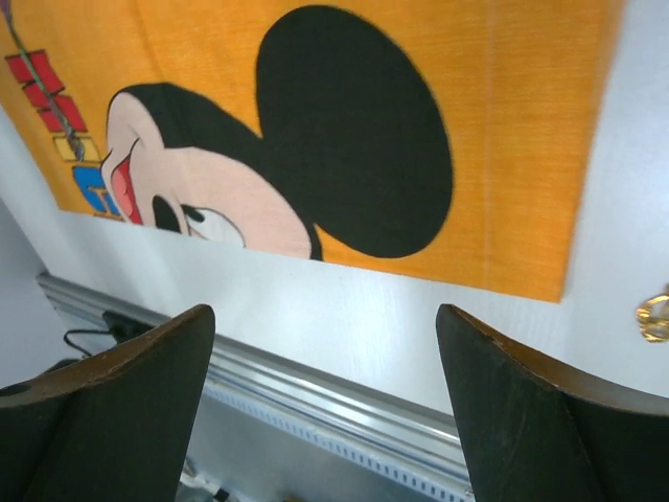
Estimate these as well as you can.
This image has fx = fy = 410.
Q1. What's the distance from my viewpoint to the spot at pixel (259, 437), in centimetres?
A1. The depth is 62.6 cm.

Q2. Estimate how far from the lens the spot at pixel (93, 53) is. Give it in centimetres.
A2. It's 32.8 cm away.

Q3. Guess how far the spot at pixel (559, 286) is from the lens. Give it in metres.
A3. It's about 0.243 m away.

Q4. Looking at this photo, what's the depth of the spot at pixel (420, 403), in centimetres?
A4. The spot at pixel (420, 403) sits about 38.1 cm away.

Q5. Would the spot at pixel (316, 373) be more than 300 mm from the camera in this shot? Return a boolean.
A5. True

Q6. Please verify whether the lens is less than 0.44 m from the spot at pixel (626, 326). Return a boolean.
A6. True

